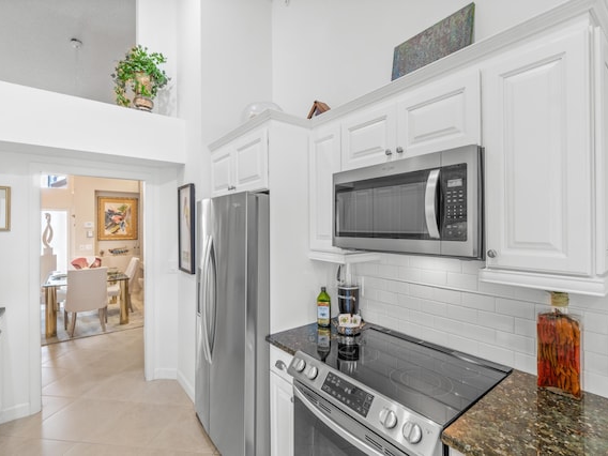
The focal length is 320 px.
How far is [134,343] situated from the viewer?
440 cm

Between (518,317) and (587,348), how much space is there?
0.25 m

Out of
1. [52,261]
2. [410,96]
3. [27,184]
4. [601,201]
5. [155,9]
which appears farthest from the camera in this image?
[52,261]

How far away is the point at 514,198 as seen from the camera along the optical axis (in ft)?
3.77

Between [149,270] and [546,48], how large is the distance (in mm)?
3571

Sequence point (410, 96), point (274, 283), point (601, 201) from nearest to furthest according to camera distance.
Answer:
point (601, 201)
point (410, 96)
point (274, 283)

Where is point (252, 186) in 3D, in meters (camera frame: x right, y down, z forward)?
(-0.35, -0.28, 2.17)

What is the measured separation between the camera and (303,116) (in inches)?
110

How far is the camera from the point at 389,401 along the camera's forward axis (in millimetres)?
1224

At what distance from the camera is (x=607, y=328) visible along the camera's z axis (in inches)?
46.8

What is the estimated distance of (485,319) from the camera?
1.56 m

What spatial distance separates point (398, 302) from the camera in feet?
6.45

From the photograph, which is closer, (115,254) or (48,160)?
(48,160)

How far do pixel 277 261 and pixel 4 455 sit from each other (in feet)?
7.77

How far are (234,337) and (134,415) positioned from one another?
154 centimetres

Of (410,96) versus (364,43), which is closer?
(410,96)

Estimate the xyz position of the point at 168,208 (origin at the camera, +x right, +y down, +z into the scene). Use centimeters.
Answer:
(-144, -21, 347)

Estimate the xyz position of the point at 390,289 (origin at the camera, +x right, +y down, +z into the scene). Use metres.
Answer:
(0.54, 0.39, 2.01)

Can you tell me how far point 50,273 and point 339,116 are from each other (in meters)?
6.18

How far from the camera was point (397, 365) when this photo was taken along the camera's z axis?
1552mm

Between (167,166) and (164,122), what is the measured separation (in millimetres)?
481

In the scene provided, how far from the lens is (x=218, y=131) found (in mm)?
2941

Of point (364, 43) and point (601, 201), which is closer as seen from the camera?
point (601, 201)
